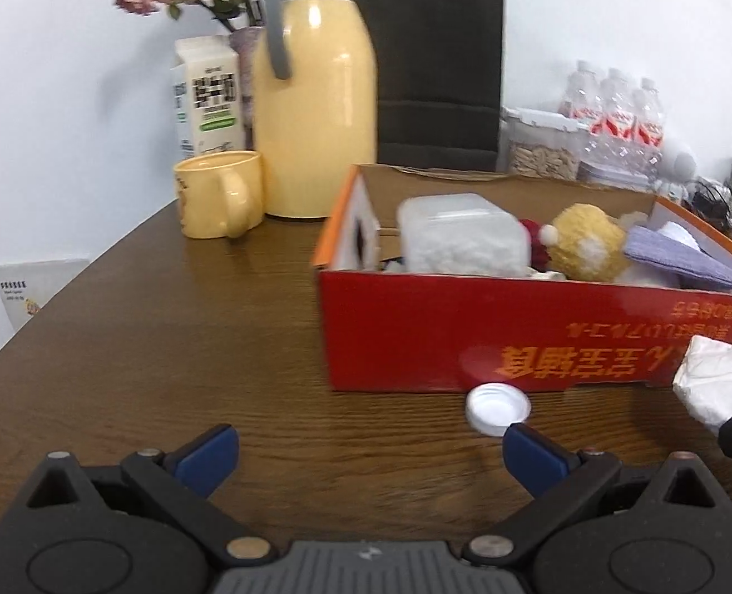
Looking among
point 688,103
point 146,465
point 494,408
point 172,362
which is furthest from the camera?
point 688,103

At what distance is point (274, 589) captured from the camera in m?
0.05

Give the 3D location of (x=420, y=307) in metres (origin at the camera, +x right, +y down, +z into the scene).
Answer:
(0.024, 0.004, 0.181)

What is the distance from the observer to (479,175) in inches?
14.50

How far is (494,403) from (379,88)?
467mm

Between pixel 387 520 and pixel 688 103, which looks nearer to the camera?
pixel 387 520

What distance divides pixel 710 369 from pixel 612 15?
2.170 feet

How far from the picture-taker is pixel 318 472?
0.17m

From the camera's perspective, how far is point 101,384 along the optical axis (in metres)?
0.21

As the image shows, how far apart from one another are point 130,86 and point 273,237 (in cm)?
51.3

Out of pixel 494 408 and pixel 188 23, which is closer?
pixel 494 408

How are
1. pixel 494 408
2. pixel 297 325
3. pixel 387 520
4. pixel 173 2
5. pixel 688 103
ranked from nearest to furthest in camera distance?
pixel 387 520
pixel 494 408
pixel 297 325
pixel 173 2
pixel 688 103

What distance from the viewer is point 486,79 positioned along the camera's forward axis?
1.580 feet

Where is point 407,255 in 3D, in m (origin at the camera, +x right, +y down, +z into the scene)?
(0.022, -0.022, 0.219)

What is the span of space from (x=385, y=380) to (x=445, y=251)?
7.3 cm

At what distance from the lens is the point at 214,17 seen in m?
0.44

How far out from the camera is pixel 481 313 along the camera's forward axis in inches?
7.12

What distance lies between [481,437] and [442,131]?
452 mm

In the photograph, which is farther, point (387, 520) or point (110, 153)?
point (110, 153)

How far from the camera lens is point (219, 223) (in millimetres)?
399

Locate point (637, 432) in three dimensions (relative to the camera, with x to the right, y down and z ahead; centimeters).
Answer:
(14.4, 6.9, 17.7)

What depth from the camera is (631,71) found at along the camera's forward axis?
52.9cm

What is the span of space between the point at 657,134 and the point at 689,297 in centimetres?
55.4
